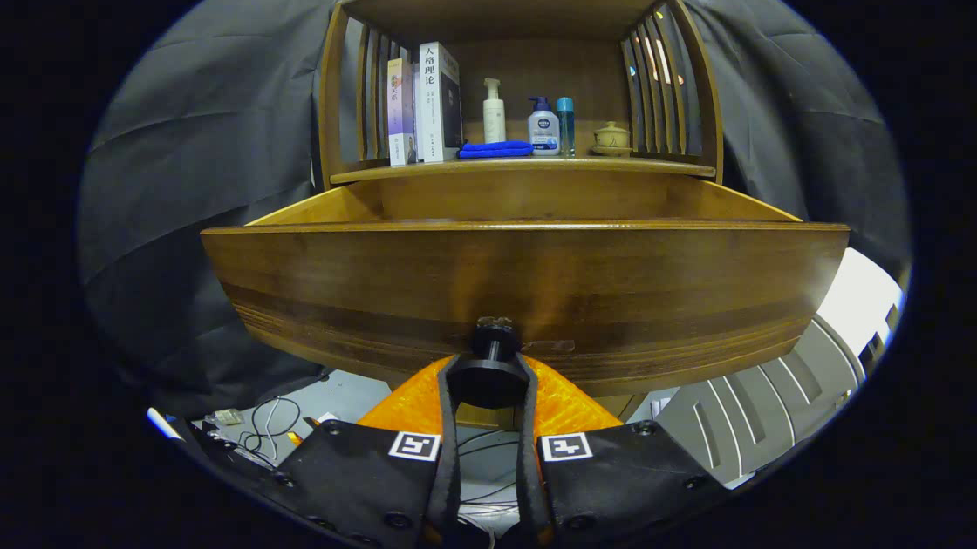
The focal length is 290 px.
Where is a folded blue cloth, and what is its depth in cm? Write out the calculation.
Position in the image: (495, 150)
Opposite edges: (459, 151), (533, 148)
Size in pixels = √((533 - 459)² + (151 - 148)²) = 74 px
True size ≈ 12.9 cm
Depth = focal length · true size / size in pixels = 290 · 12.9 / 74 = 50.6 cm
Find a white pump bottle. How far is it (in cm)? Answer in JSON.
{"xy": [494, 111], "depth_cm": 49.9}
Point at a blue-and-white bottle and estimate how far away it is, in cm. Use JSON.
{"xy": [543, 127], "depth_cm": 49.0}
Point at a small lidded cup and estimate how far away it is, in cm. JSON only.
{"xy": [611, 138], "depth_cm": 48.4}
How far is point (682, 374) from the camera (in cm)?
15.0
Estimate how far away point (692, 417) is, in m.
0.31
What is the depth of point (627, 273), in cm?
12.6
